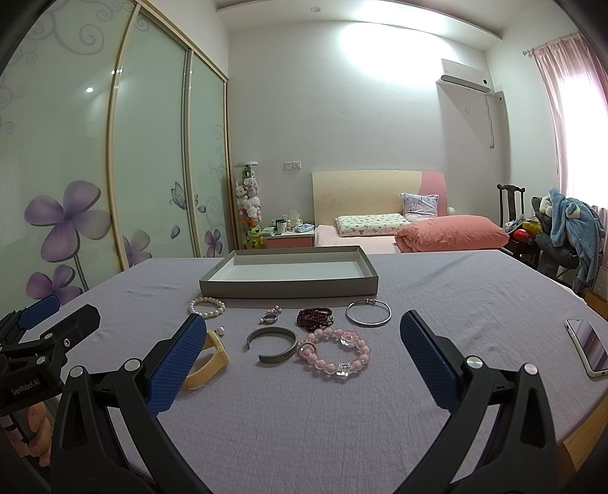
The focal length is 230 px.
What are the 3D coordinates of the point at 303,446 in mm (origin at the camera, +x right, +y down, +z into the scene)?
(0, 161, 139)

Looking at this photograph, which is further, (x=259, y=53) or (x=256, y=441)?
(x=259, y=53)

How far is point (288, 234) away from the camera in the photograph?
2168 mm

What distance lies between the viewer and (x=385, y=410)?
0.541 ft

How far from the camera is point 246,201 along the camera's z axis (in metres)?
2.241

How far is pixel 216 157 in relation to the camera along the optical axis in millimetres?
2057

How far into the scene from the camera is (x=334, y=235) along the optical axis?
2.021m

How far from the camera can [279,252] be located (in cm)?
59.2

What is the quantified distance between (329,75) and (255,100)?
2.791 feet

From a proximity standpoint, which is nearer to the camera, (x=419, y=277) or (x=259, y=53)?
(x=419, y=277)

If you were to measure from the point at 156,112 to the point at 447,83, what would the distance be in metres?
3.002

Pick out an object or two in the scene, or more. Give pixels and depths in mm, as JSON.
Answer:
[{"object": "grey cardboard tray", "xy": [289, 287], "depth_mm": 391}]

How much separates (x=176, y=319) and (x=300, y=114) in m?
2.390

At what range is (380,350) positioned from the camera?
25.1 centimetres

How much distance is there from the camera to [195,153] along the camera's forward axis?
5.396 feet

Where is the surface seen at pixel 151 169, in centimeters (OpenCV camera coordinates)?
(-92.3, -46.8, 114.6)

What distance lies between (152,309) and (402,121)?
265.0 cm

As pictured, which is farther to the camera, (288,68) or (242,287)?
(288,68)
